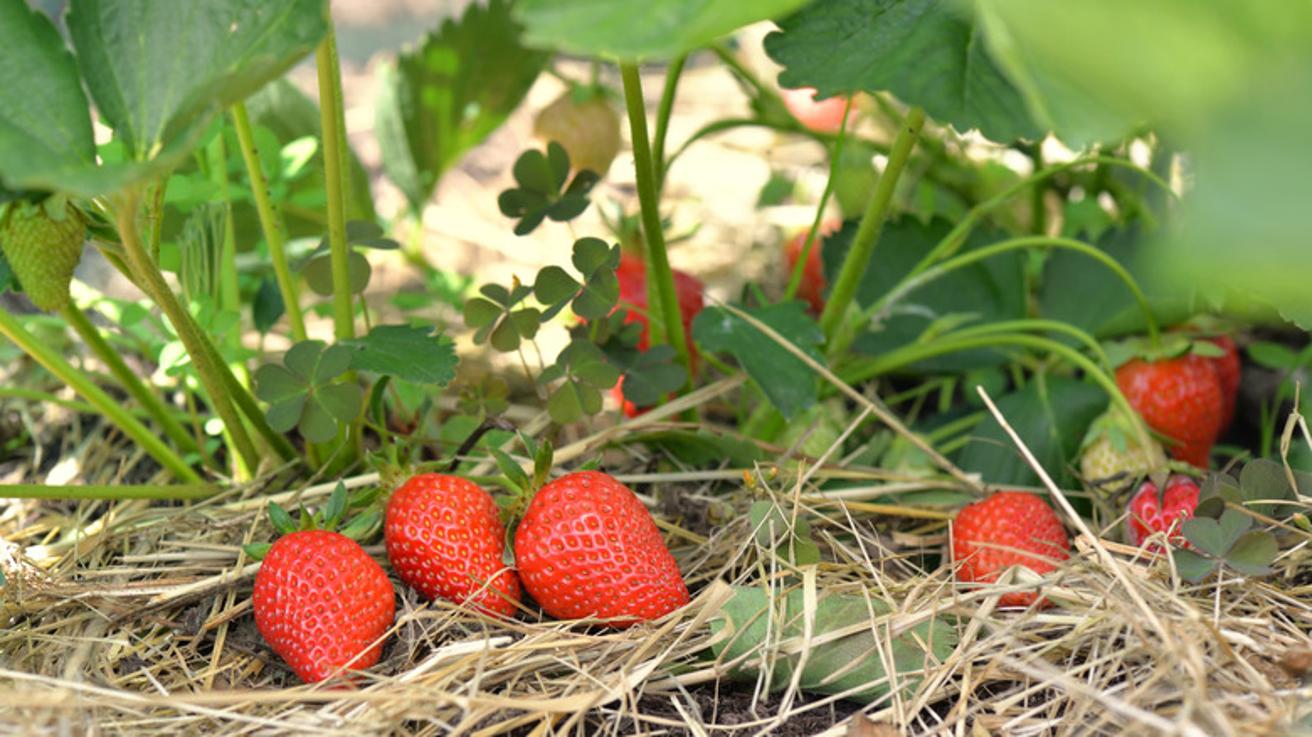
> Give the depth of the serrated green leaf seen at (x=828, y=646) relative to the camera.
Approximately 313 mm.
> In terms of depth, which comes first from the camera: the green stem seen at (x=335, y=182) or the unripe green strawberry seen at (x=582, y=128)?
The green stem.
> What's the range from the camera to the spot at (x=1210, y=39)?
Approximately 227 mm.
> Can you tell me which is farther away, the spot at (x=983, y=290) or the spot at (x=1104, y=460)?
The spot at (x=983, y=290).
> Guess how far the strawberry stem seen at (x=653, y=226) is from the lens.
Approximately 359 mm.
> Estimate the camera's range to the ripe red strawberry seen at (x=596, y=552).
Approximately 316 mm.
